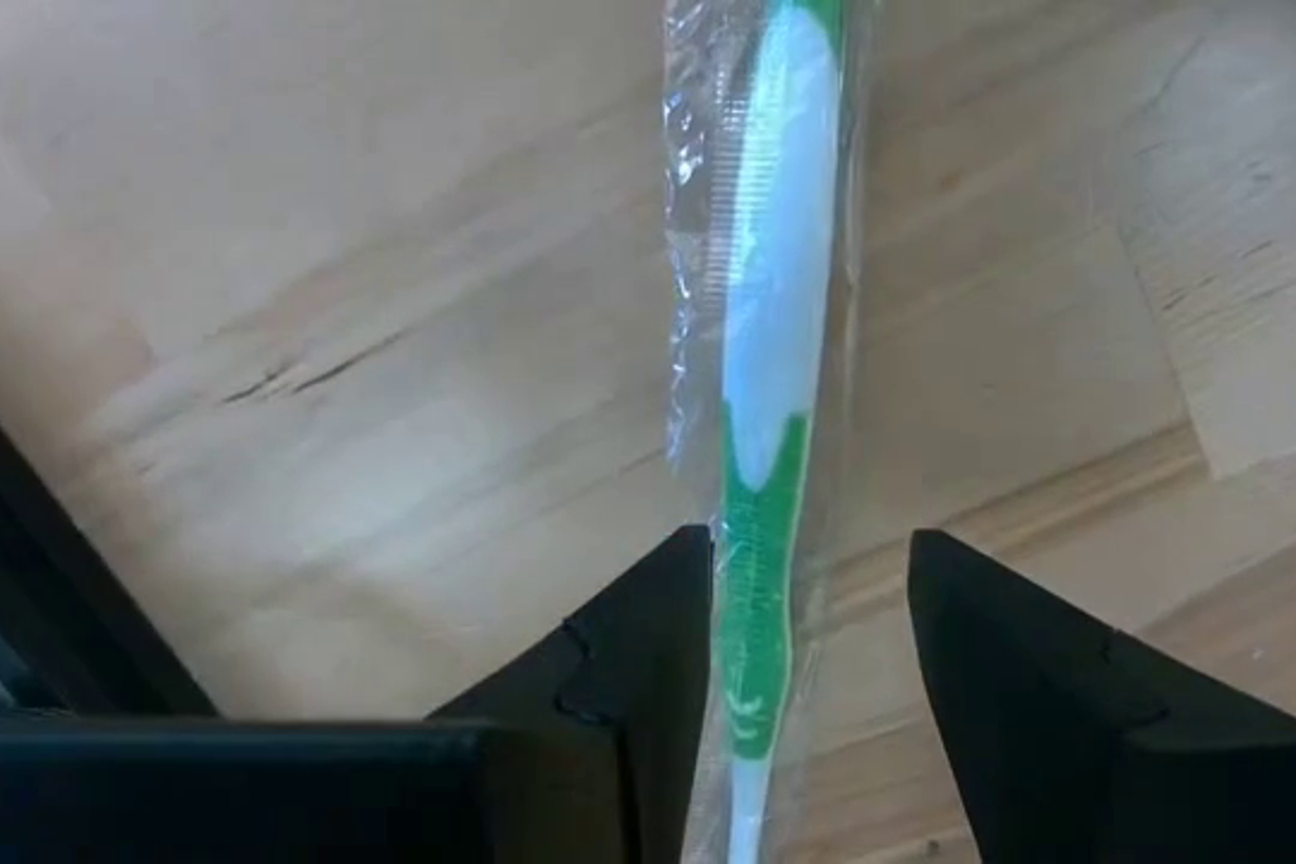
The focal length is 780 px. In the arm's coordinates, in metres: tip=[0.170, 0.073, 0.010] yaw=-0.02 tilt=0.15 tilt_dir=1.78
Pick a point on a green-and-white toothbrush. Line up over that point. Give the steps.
Green-and-white toothbrush: at (769, 457)
Where the gripper would land: (804, 557)
Offset right in the image ≈ -0.005 m
Offset up in the image ≈ 0.016 m
Image right, in the arm's axes = (cos(yaw), sin(yaw)) = (cos(-0.02), sin(-0.02)) = (1.000, -0.020)
Image up, in the arm's axes = (-sin(yaw), cos(yaw)) = (0.020, 1.000)
Move = offset right × image right + offset up × image up = -0.005 × (1.000, -0.020) + 0.016 × (0.020, 1.000) = (-0.005, 0.016) m
Goal = tip + move = (0.170, 0.073) + (-0.005, 0.016) = (0.165, 0.089) m
Length of the move = √((-0.005)² + 0.016²) = 0.017 m
Lined up already (within 0.02 m)? 0.017 < 0.02, so yes
